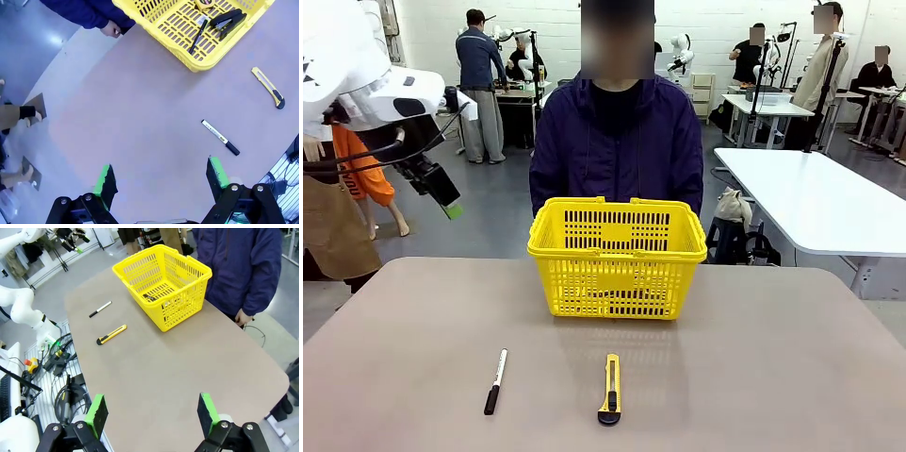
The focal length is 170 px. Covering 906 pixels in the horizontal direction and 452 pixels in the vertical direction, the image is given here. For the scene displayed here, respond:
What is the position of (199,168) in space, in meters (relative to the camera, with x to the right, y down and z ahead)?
(0.137, 0.148, 0.427)

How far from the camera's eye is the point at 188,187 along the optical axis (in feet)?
1.412

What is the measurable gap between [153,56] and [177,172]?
0.327 m

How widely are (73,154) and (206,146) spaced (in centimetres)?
40.8

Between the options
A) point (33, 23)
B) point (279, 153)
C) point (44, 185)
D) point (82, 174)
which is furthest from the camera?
point (33, 23)

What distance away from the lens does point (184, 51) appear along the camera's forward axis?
251 millimetres

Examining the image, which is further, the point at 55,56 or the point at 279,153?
the point at 55,56

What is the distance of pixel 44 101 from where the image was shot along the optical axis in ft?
5.151

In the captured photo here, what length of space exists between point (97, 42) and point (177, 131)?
4.525ft

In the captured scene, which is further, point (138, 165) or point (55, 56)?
point (55, 56)

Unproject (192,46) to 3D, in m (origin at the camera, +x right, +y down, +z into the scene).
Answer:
(0.120, -0.181, 0.423)

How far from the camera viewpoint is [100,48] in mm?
1452

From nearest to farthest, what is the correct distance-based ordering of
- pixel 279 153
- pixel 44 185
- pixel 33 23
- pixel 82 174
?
1. pixel 279 153
2. pixel 82 174
3. pixel 44 185
4. pixel 33 23

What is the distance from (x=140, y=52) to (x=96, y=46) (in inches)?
47.05

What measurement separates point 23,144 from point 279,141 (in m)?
2.294

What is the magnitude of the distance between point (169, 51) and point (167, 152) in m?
0.278

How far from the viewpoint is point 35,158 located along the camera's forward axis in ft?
5.169

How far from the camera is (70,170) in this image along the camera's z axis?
1.466 metres

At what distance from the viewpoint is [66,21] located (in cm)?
159.3

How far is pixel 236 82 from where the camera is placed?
0.413 meters

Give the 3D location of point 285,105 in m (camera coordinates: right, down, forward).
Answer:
(0.400, -0.023, 0.380)

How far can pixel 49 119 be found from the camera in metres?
1.540

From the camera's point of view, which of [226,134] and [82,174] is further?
[82,174]
